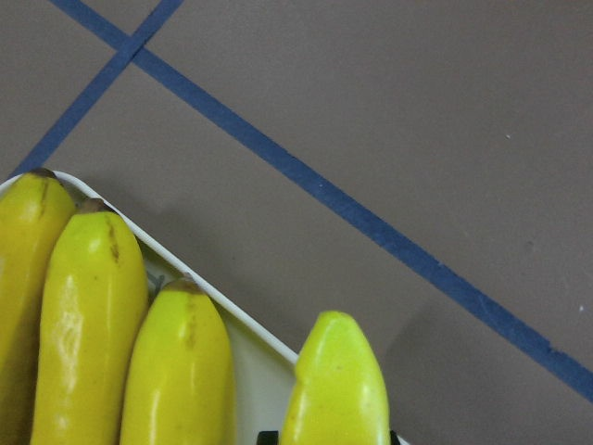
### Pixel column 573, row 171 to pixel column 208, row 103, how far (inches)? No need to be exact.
7 inches.

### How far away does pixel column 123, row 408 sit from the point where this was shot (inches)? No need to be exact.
6 inches.

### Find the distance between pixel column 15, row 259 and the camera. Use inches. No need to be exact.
6 inches.

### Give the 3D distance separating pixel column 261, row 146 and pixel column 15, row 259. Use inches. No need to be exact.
4 inches.

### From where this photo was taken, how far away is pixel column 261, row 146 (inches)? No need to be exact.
8 inches.

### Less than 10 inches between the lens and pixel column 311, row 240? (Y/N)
Y.

